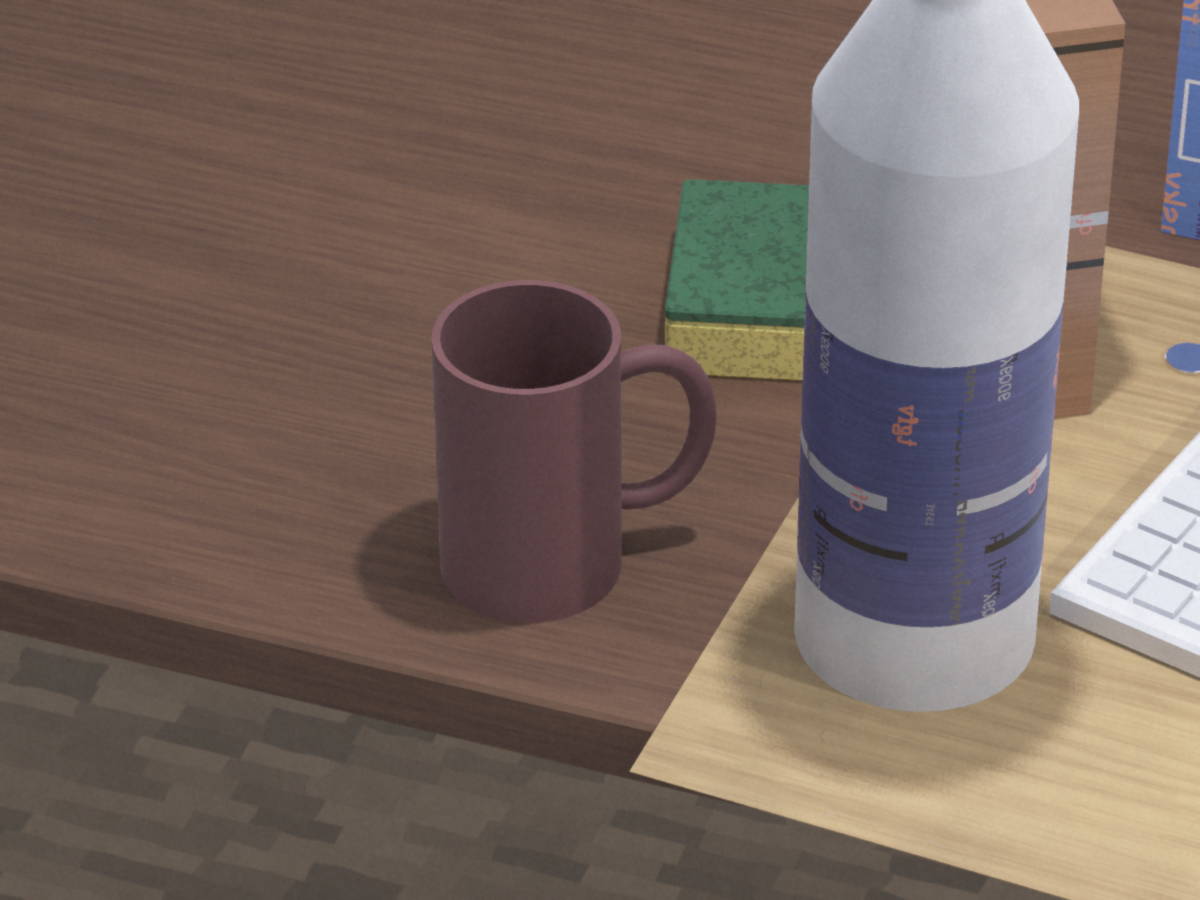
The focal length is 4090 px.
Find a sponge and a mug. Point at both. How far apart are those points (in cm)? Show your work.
Sponge: at (740, 278), depth ≈ 161.1 cm
Mug: at (543, 446), depth ≈ 145.0 cm
Gap in the image plane ≈ 10.0 cm
Depth gap = 161.1 − 145.0 = 16.1 cm
Distance = √(gap in the image plane² + depth gap²) = √(10.0² + 16.1²) = 19.0 cm
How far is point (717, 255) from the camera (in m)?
1.623
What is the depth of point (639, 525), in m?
1.544
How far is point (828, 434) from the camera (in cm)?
140.7
